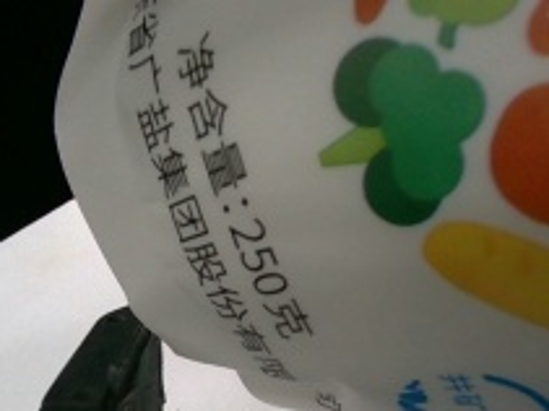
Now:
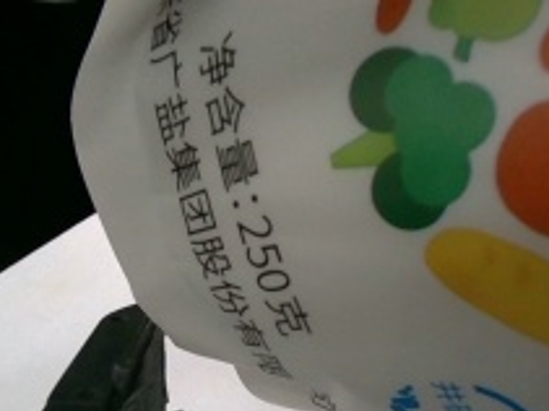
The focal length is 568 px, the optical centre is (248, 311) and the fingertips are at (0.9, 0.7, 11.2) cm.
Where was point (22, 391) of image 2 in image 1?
[14, 363]
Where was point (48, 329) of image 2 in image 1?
[39, 301]
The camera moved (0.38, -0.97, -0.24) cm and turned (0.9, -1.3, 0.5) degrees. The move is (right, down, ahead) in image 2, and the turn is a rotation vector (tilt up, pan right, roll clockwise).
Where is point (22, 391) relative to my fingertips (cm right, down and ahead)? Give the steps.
Same point in image 1: (14, 363)
Lens distortion: small
With the camera's turn undone = (14, 363) rotated by (-0.9, 1.3, -0.5) degrees = (29, 373)
Shift in y = 373 - 391 = -18 px
Pixels from centre = 373 - 311 = 62 px
Depth = (focal length × move down - pixels from centre × move ahead) / shift = (568 × (-0.97) - 62 × (-0.24)) / (-18) = (-550.96 - (-14.88)) / (-18) = -536.08 / (-18) = 29.8 cm
Right of the camera = (x - centre x) × depth / focal length = (22 - 248) × 29.8 / 568 = -11.9 cm
Down from the camera = (y - centre y) × depth / focal length = (391 - 311) × 29.8 / 568 = 4.2 cm
Offset = (right, down, depth) - fingertips = (-11.9, 4.2, 29.8) - (0.9, 0.7, 11.2) = (-12.8, 3.5, 18.6) cm
Would the fingertips close on that exact spot? no
